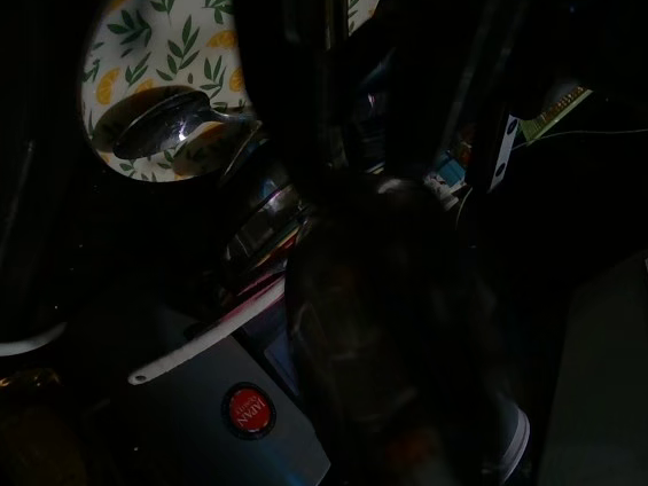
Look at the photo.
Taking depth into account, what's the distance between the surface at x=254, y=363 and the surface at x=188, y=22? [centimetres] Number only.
29.5
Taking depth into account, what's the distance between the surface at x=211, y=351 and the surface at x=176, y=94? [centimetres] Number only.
23.4
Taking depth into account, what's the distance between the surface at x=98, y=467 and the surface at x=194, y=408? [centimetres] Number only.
15.0
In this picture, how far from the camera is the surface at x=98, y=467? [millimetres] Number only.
420
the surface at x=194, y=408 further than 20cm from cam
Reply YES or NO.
YES
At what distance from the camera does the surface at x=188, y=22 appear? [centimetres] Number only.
20.2
